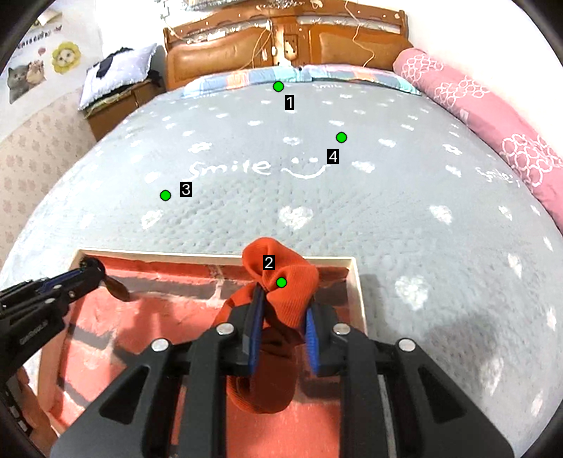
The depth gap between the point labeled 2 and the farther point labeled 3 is 0.191 meters.
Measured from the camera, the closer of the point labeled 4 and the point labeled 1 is the point labeled 4.
